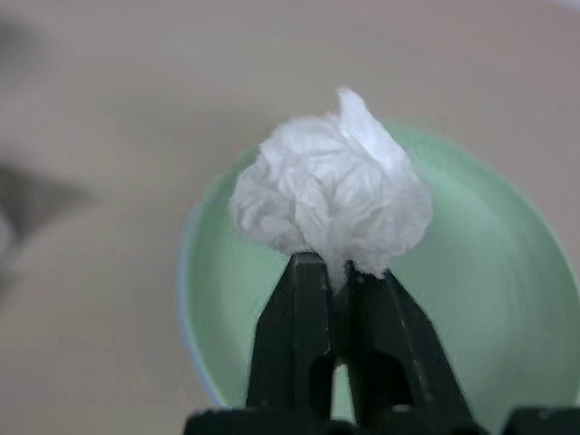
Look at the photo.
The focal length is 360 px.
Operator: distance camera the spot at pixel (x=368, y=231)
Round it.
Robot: 3 in.
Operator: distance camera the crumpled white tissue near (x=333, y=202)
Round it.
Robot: 3 in.
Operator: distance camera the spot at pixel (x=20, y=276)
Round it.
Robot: 7 in.
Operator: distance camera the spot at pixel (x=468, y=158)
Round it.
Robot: 9 in.
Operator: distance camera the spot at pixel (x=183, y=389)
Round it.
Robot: 6 in.
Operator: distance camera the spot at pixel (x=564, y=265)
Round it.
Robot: 8 in.
